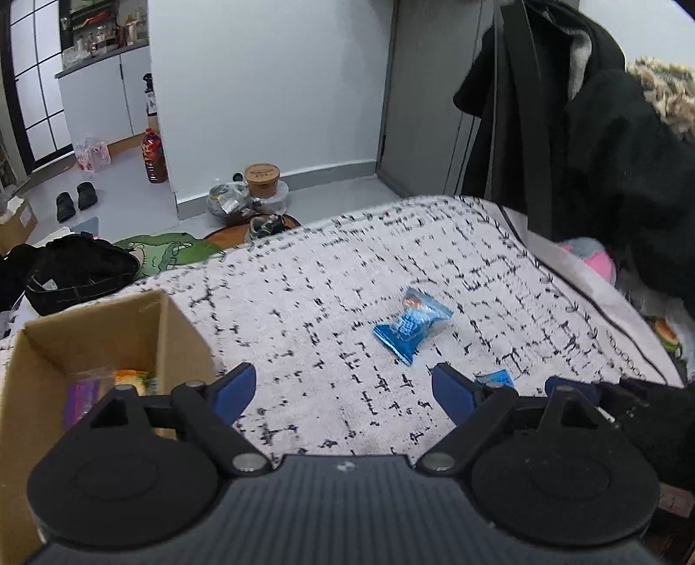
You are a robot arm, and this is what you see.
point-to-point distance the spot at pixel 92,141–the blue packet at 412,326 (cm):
239.0
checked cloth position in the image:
no checked cloth in this image
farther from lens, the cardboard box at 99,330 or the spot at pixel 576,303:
spot at pixel 576,303
